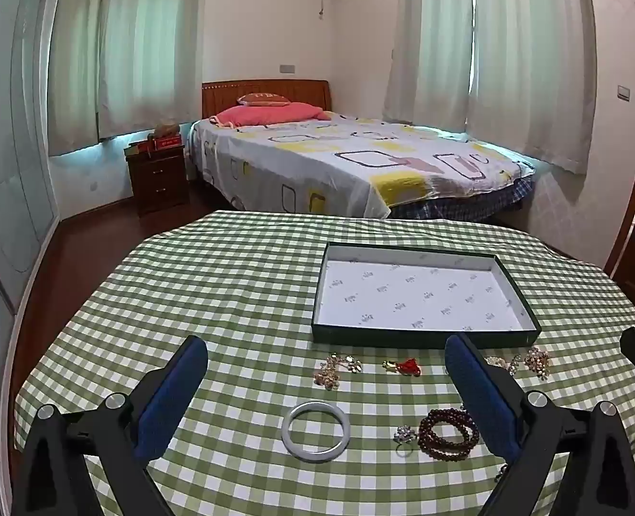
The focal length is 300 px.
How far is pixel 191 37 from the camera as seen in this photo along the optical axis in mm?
1709

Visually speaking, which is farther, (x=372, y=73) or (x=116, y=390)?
(x=372, y=73)

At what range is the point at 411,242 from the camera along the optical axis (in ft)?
1.916

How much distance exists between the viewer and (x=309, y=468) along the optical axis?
22.5cm

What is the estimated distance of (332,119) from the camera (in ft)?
7.508

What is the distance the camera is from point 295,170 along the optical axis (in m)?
1.013

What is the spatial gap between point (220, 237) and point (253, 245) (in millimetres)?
87

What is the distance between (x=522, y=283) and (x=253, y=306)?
1.639 ft

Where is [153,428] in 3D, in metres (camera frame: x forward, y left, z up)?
(0.065, 0.048, -0.049)

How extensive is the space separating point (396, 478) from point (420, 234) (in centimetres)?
55.0

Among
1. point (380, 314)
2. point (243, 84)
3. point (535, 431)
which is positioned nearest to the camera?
point (535, 431)

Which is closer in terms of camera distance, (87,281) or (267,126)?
(87,281)

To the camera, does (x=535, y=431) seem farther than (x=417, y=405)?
No

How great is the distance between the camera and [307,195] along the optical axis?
982 mm

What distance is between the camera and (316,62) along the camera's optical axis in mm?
2594

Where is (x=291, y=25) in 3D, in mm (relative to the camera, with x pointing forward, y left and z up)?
(2239, 278, 2309)

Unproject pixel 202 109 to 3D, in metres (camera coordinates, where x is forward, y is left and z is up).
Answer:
(2.137, 0.988, 1.262)

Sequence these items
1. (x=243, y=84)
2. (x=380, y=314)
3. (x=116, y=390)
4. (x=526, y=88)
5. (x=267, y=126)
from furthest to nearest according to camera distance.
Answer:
(x=243, y=84), (x=267, y=126), (x=526, y=88), (x=380, y=314), (x=116, y=390)

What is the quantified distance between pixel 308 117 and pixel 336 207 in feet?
5.494

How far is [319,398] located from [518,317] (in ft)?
1.110

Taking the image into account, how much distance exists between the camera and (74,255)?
1.453m

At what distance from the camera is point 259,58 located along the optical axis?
7.439 ft

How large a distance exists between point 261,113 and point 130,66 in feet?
3.952
